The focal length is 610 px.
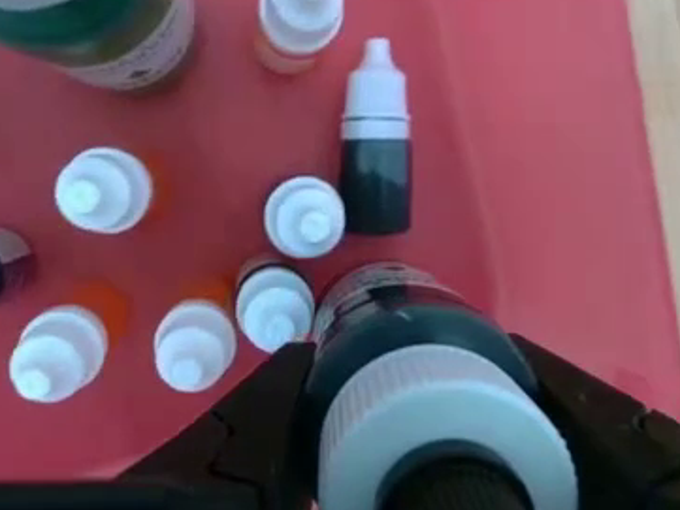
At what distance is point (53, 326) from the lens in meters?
0.125

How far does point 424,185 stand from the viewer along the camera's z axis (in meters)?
0.168

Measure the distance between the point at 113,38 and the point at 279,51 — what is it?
4.9 centimetres

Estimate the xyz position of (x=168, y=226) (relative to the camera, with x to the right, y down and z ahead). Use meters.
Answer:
(-0.045, -0.007, 0.160)

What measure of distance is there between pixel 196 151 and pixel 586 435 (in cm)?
12.0

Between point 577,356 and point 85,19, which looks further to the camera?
point 577,356

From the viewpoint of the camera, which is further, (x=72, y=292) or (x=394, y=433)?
(x=72, y=292)

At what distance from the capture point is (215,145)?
15.9cm

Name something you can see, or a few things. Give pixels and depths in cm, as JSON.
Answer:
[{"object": "black-bodied dropper bottle", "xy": [375, 142], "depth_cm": 14.9}]

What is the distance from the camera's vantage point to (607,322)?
0.185 meters

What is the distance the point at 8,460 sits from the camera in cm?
16.2

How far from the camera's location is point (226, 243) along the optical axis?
0.534ft

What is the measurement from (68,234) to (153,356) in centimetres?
3.9

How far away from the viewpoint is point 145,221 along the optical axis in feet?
0.520

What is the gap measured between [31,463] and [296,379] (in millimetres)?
117

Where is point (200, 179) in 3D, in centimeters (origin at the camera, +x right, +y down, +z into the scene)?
(-3.6, -2.0, 15.9)

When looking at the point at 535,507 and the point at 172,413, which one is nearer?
the point at 535,507

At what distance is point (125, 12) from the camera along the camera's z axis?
86 mm
